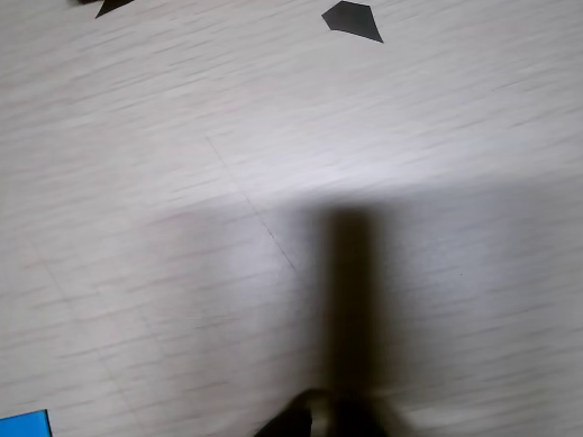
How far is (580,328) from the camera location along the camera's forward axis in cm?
25.0

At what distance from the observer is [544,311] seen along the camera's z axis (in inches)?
9.88

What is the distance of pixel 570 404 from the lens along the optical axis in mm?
248

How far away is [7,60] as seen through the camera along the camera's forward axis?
28.0 centimetres

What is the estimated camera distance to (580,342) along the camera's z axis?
25.0 centimetres

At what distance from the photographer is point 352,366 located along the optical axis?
256 millimetres

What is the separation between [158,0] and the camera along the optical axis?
27.9cm
